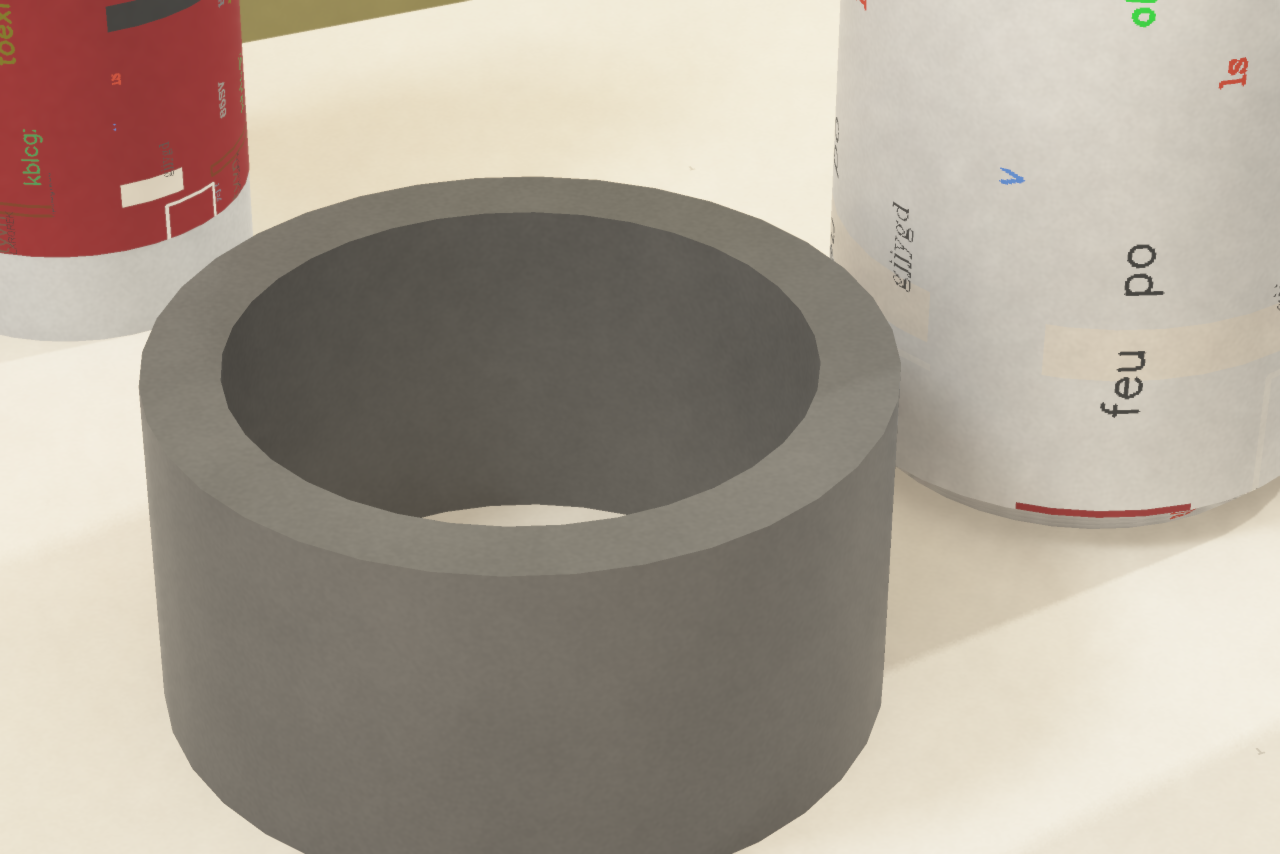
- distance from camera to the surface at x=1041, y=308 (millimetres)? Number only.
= 466
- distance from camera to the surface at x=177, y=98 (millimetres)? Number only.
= 518
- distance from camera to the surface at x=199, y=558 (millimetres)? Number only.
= 418
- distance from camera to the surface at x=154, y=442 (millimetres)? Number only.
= 422
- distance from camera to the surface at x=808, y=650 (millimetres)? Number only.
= 422
